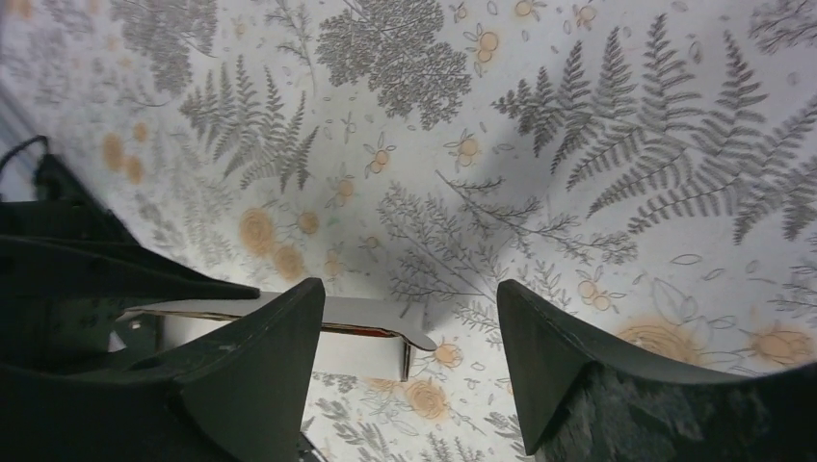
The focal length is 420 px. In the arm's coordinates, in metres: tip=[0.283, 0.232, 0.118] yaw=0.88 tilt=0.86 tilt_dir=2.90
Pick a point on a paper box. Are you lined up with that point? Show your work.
Paper box: at (373, 334)
Where the gripper would land if lowered vertically: (498, 245)
Error right in the picture ≈ -0.037 m
Error up in the picture ≈ -0.034 m
Picture right, in the arm's axes = (cos(yaw), sin(yaw)) = (cos(0.88), sin(0.88)) = (0.637, 0.771)
Picture up, in the arm's axes = (-sin(yaw), cos(yaw)) = (-0.771, 0.637)
Move = error right × picture right + error up × picture up = -0.037 × (0.637, 0.771) + (-0.034) × (-0.771, 0.637) = (0.003, -0.050) m
Goal = tip + move = (0.283, 0.232) + (0.003, -0.050) = (0.286, 0.182) m
Length of the move = √(0.003² + (-0.050)²) = 0.050 m
Lined up (within 0.02 m)? 0.050 ≥ 0.02, so no
